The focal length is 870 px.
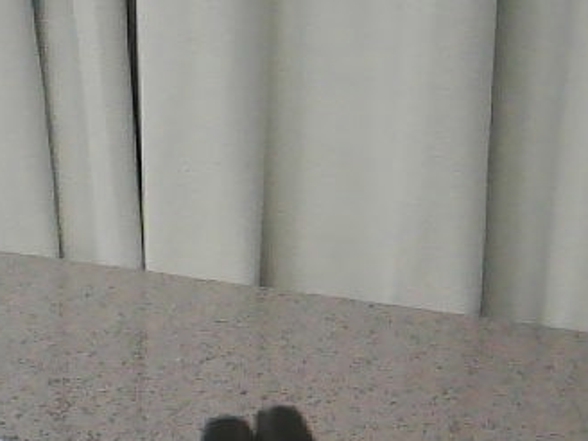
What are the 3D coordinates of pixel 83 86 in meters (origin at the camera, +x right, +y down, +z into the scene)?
(-0.164, -0.104, 0.680)

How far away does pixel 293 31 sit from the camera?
26.03 inches

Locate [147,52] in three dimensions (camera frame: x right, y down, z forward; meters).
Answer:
(-0.108, -0.123, 0.644)

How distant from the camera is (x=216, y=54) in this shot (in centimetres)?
63.6

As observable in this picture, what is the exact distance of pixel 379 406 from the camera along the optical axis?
0.522 m

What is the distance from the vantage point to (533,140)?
0.627m

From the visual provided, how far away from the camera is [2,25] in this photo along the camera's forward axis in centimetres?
67.4

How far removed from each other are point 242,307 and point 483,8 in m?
0.268

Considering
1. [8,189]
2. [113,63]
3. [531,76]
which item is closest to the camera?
[531,76]

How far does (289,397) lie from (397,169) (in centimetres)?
19.7

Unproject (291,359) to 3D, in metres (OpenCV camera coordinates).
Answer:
(-0.002, 0.091, 0.572)

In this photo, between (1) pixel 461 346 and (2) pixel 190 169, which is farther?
(2) pixel 190 169

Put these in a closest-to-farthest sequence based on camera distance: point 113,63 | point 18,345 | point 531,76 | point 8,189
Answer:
1. point 18,345
2. point 531,76
3. point 113,63
4. point 8,189

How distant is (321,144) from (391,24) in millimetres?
106

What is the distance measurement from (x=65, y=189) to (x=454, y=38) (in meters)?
0.331

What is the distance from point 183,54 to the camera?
64.0 cm

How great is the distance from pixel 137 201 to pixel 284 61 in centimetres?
16.1

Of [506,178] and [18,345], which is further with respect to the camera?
[506,178]

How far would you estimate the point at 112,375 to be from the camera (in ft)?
1.764

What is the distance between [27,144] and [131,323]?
0.189 metres

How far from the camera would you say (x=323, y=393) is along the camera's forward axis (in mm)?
533

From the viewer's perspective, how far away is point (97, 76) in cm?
66.1
